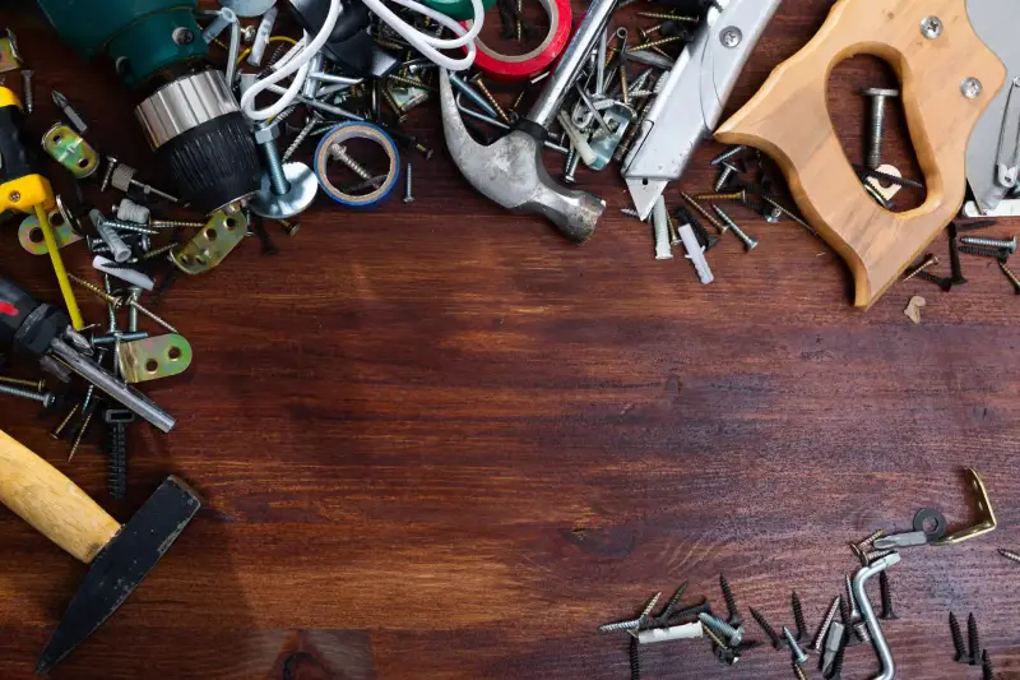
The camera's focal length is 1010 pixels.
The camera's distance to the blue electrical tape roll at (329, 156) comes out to 50.7 cm.
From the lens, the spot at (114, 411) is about 49.7 cm away.
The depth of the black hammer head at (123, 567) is 48.7 cm.
